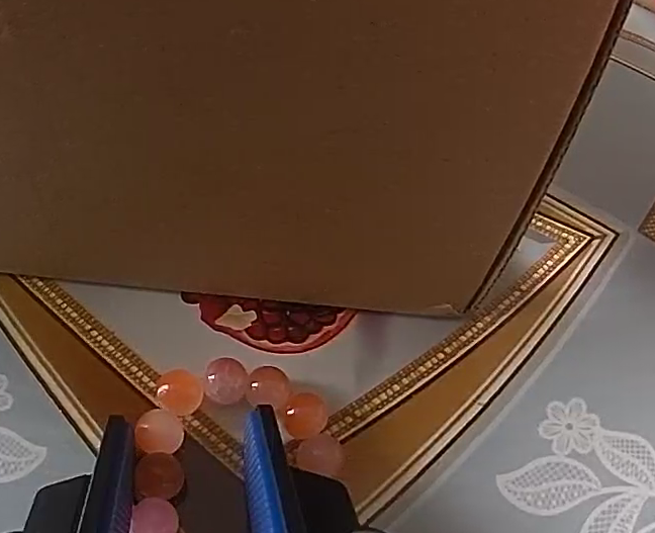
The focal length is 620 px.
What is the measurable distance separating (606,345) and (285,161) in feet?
0.300

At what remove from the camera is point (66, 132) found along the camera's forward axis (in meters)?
0.101

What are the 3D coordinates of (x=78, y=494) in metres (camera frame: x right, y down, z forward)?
(-0.038, 0.036, 0.088)

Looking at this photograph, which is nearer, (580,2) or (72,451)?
(580,2)

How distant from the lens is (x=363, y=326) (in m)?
0.148

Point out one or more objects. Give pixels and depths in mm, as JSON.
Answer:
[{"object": "torn-edged cardboard box", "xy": [111, 58], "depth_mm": 88}, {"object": "bench", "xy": [546, 381], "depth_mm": 139}]

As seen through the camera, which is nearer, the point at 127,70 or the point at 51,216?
the point at 127,70

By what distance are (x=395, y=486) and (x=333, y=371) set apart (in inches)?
1.19

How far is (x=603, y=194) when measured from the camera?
0.168 metres

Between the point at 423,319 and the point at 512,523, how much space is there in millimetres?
53

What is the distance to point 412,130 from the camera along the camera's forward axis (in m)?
0.101

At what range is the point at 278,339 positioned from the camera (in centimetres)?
14.4

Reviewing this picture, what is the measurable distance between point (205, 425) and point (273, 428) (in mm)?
24

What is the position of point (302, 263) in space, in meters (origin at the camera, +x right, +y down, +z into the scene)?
(-0.005, -0.001, 0.133)

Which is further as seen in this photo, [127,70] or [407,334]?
[407,334]

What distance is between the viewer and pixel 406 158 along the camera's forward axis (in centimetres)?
10.6

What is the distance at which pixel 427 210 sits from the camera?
11.8 centimetres

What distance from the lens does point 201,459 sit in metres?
0.125
